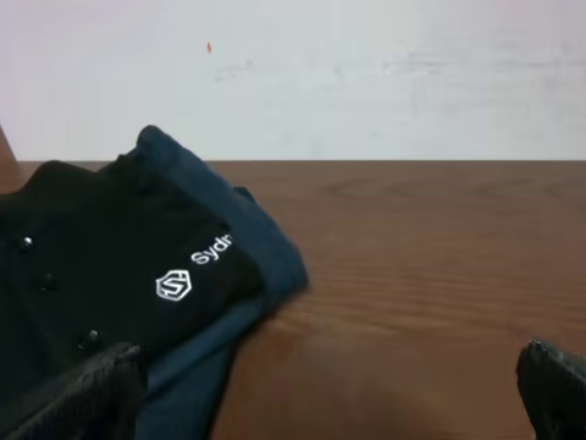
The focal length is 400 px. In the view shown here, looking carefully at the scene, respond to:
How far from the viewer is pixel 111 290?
255mm

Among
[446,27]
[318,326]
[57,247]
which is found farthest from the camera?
[446,27]

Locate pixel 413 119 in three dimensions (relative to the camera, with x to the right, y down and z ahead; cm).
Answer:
(17.6, -14.7, 56.4)

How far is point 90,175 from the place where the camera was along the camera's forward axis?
35.3cm

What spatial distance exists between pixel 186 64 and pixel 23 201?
0.332m

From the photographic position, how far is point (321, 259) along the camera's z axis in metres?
0.402

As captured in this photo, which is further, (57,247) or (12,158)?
(12,158)

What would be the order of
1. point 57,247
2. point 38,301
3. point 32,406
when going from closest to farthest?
1. point 32,406
2. point 38,301
3. point 57,247

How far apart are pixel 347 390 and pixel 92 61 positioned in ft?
1.869

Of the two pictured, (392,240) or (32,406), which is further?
(392,240)

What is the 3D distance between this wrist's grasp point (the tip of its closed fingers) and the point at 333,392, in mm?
196

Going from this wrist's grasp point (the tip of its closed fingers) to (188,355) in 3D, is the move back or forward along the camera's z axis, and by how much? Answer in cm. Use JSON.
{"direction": "forward", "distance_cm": 17.4}

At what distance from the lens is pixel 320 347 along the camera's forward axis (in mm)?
305

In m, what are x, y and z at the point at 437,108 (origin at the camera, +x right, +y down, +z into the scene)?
(0.208, -0.160, 0.550)

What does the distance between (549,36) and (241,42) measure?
40.9 cm

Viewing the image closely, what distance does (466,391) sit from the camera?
0.260 meters

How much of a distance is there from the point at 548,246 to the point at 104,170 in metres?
0.442

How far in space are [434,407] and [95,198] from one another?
0.289 m

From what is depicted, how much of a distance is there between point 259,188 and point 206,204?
208 mm

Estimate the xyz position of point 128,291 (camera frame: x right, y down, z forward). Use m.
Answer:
(-0.101, 0.044, 0.257)

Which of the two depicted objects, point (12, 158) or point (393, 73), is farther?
point (12, 158)

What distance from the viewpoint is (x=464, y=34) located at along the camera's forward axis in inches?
19.59

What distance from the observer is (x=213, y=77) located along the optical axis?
0.576 metres

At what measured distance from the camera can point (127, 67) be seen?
1.931ft

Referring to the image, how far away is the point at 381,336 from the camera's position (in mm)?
308

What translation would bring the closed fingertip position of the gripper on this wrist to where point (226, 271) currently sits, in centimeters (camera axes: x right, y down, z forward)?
(-5.4, 0.2, 18.3)

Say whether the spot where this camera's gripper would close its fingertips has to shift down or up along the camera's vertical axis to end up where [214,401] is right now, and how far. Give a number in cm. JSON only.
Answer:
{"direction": "down", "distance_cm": 8.6}
